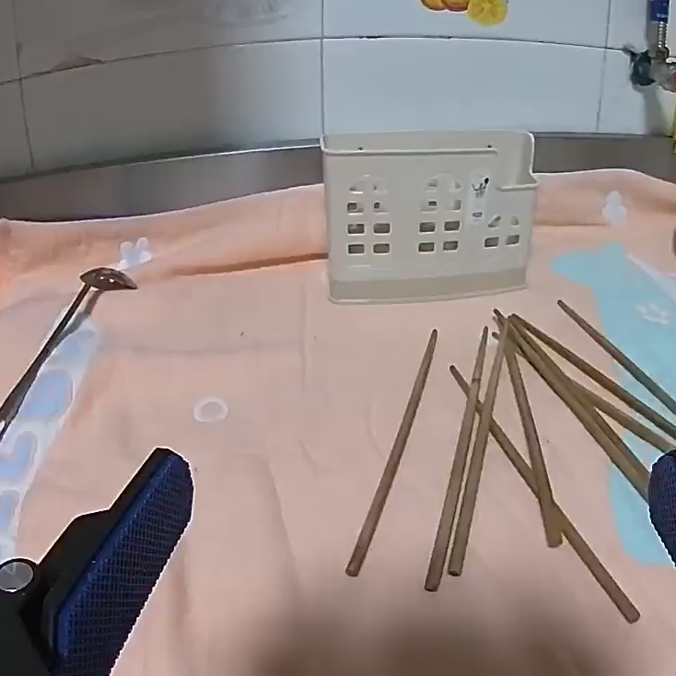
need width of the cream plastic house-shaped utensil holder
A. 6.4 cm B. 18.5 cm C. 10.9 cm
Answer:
B. 18.5 cm
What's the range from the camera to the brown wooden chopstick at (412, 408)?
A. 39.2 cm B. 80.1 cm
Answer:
A. 39.2 cm
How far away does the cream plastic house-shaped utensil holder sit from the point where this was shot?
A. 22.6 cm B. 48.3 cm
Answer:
B. 48.3 cm
